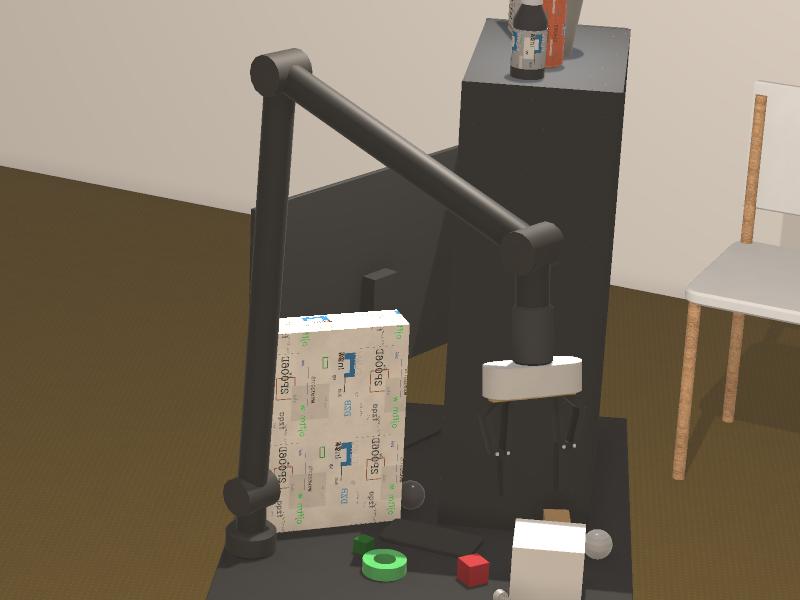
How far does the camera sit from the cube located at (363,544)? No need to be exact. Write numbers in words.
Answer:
ten feet
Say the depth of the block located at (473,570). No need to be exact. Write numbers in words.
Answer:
ten feet
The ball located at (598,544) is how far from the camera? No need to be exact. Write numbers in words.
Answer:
ten feet
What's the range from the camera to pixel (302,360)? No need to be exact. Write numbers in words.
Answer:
ten feet
